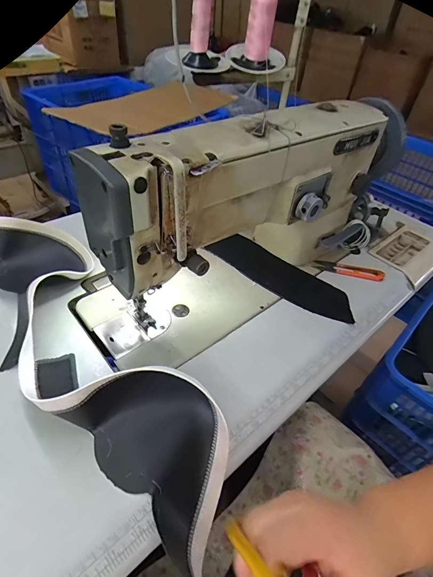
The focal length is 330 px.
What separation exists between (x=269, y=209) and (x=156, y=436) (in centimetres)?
29.7

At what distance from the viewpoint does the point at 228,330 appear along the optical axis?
452 mm

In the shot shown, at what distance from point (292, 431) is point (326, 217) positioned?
36.1 cm

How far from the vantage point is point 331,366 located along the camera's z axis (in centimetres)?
43.4

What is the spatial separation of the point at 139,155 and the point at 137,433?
263mm

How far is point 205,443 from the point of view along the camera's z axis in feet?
1.051

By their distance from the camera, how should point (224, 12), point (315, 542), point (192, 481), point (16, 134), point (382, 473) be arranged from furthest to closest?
point (16, 134)
point (224, 12)
point (382, 473)
point (192, 481)
point (315, 542)

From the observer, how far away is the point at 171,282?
510 millimetres

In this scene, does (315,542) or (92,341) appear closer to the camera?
(315,542)

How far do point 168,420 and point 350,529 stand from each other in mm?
175

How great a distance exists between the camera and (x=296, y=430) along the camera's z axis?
50.9cm

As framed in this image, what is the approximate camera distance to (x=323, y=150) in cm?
40.3

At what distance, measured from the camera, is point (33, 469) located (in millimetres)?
313

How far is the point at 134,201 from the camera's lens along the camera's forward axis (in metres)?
0.272

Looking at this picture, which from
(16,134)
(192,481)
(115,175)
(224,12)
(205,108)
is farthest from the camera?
(16,134)

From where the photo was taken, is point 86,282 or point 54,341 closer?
point 54,341

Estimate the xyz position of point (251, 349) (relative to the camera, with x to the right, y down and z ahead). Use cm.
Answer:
(4.7, 8.1, 43.0)

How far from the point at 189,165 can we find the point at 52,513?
33.5cm

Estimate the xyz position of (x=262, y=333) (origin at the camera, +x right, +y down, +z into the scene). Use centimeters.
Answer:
(6.4, 6.2, 45.0)

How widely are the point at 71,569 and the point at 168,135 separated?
1.281 ft

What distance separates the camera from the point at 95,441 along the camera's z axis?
325 millimetres

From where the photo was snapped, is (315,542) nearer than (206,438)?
Yes

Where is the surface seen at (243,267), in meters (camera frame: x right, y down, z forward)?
(0.045, -0.035, 0.541)
